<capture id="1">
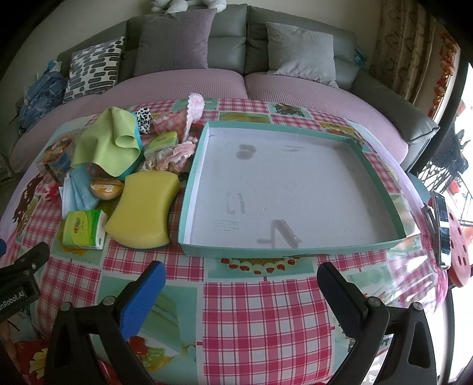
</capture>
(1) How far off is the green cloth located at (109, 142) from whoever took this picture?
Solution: 0.171 meters
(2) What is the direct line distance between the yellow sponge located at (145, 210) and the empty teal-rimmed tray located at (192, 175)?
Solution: 0.071 meters
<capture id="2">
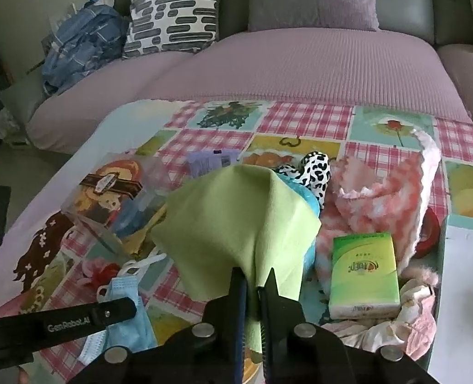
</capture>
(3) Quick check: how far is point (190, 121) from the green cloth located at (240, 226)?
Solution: 0.348 meters
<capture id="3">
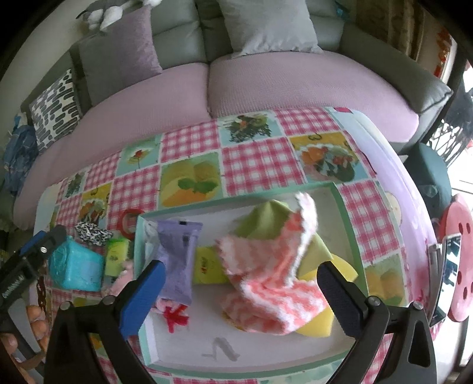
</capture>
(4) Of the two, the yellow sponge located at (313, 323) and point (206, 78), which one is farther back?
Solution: Point (206, 78)
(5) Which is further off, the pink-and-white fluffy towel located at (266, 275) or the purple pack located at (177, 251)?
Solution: The purple pack
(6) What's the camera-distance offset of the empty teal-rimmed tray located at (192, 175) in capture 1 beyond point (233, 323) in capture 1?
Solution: 0.071 meters
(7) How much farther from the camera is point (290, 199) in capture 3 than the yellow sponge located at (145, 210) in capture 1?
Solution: 0.075 meters
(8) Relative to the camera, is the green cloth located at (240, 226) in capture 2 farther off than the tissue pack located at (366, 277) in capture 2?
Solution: No
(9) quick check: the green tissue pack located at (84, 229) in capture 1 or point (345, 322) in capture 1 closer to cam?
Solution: Point (345, 322) in capture 1
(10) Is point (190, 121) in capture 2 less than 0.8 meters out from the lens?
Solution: Yes
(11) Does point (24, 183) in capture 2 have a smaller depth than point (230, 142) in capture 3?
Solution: No
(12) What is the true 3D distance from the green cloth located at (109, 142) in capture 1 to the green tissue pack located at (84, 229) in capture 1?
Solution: 0.110 meters
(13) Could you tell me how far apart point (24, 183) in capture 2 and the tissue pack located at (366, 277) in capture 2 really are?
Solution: 2.340 meters
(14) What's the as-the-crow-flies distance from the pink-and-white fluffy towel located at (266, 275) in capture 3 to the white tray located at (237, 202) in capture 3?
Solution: 0.118 meters
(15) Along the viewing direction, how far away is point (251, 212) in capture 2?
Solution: 0.136 meters
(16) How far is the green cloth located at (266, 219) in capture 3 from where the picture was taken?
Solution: 0.216 meters
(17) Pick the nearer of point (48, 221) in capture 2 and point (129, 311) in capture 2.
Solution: Point (129, 311) in capture 2
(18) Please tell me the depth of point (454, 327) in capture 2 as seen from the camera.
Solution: 0.144 meters
